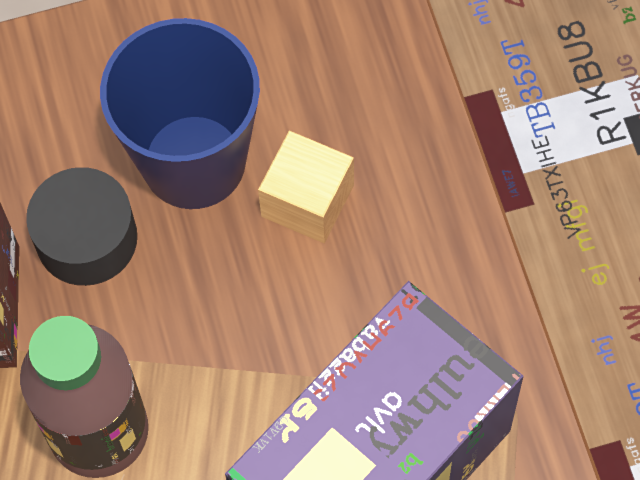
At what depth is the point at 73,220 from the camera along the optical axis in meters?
0.97

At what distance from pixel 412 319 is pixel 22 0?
44.6 centimetres

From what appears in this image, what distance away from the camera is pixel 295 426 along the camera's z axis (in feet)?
2.84

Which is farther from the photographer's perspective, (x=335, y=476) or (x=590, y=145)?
(x=590, y=145)

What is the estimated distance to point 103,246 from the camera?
3.156 ft

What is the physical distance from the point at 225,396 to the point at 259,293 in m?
0.06

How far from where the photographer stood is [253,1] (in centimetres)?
104.7

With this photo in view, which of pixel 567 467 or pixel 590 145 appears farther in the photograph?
pixel 590 145

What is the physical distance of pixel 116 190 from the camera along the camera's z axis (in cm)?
97.3

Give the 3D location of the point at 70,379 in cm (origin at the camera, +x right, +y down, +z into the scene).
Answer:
(-10.8, 6.0, 84.0)

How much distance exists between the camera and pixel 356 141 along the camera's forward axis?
39.94 inches

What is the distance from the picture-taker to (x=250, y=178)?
100.8cm

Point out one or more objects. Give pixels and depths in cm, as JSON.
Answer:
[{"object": "cylinder", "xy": [82, 226], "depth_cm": 96.6}, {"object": "block", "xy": [306, 186], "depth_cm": 96.6}]

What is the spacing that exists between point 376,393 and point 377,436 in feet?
0.07

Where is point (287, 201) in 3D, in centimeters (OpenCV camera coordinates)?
(-1.6, -1.9, 96.4)

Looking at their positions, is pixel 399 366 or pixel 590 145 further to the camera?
pixel 590 145

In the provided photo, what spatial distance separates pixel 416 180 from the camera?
3.298 feet

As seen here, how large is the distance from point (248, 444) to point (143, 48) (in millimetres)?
201
